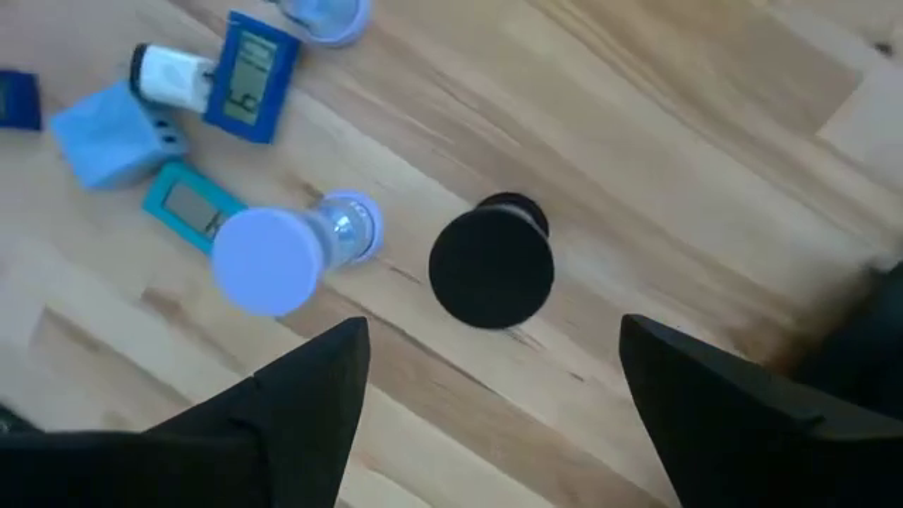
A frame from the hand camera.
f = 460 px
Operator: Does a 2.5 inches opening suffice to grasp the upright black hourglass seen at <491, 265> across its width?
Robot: yes
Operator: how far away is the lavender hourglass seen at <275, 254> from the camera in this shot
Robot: 17.6 centimetres
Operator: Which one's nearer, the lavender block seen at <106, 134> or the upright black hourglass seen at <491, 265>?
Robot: the upright black hourglass
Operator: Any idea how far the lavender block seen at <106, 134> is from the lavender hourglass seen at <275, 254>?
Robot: 16.2 centimetres
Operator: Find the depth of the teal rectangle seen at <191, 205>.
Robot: 27.1 centimetres
